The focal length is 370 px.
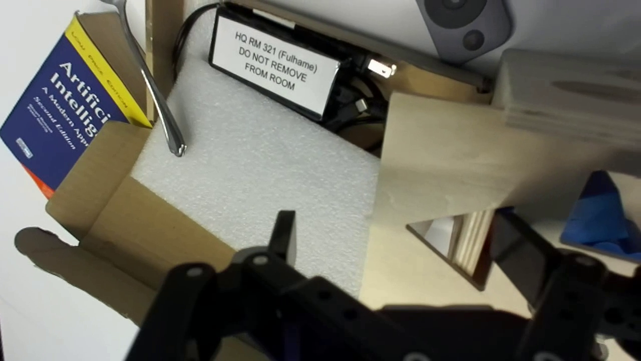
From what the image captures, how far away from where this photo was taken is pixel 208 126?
29.8 centimetres

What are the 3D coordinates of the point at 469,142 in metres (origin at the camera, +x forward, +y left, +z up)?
(0.155, -0.062, 0.017)

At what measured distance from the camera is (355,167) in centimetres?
26.6

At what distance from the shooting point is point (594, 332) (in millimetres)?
80

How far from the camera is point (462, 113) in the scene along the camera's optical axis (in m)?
0.152

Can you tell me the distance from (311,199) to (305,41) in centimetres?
11.4

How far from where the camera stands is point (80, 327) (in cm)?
59.5

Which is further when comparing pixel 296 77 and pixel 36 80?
pixel 36 80

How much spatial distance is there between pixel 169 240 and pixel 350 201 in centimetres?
15.3

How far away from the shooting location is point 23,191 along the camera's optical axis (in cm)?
52.1

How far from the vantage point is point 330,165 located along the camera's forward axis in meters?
0.271

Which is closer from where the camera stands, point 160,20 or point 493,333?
point 493,333

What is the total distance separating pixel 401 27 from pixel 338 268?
178 mm

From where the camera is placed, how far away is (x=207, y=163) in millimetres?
296

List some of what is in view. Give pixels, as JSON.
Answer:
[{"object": "lid", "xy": [440, 175]}]

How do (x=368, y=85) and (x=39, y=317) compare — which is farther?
(x=39, y=317)

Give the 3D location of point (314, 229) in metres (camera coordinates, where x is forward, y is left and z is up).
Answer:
(0.270, 0.006, -0.035)

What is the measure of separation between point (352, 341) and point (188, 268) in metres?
0.056
